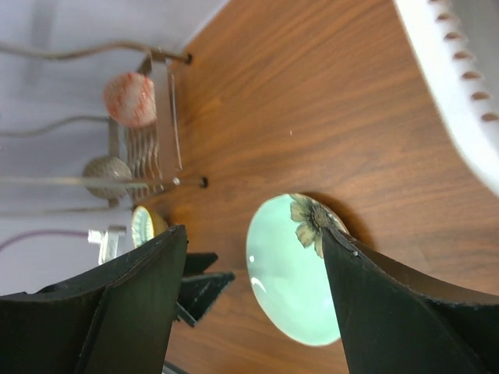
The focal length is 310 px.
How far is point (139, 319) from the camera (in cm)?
9.0
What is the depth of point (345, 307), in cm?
11.2
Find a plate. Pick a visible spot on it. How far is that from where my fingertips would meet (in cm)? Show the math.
Where the fingertips would meet: pixel (252, 228), depth ≈ 14.9 cm
Plate: pixel (284, 262), depth ≈ 43.9 cm
Ahead = object depth - fingertip depth = 43.9 - 14.9 = 29.0 cm
Right of the fingertips ≈ 4.3 cm
Down from the fingertips ≈ 8.4 cm
Straight-line distance = √(ahead² + right² + down²) = √(29.0² + 4.3² + 8.4²) = 30.5 cm
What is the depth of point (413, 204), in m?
0.312
